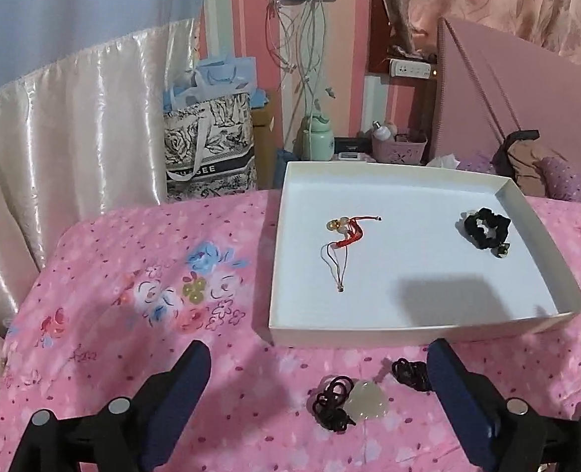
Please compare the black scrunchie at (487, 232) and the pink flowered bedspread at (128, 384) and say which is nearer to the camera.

The pink flowered bedspread is closer.

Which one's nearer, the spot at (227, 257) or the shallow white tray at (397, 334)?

That would be the shallow white tray at (397, 334).

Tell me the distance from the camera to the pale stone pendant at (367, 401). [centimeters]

19.8 centimeters.

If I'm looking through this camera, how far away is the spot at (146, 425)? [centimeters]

6.2 centimeters, roughly.

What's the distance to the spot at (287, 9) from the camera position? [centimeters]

Estimated at 80.4 centimeters.

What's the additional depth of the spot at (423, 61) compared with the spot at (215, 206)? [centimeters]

Just about 51.6 centimeters.

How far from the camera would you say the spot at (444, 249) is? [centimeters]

Roughly 31.4 centimeters.

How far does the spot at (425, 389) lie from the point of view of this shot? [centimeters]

Looks like 20.3 centimeters.

